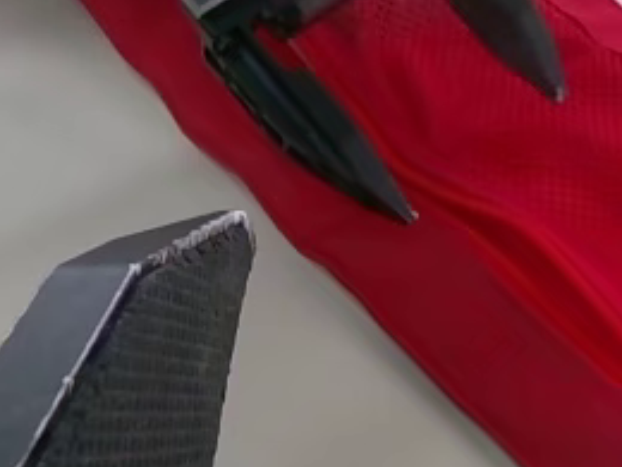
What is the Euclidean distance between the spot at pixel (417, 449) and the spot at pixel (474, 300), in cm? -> 5.0 cm.
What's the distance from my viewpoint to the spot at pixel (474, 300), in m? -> 0.267 m.
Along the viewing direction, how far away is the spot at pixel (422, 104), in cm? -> 31.6 cm.
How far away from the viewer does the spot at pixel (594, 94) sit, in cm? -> 31.9 cm.
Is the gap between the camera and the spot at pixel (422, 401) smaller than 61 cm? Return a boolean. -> True
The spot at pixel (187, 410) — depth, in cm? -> 8.7 cm.
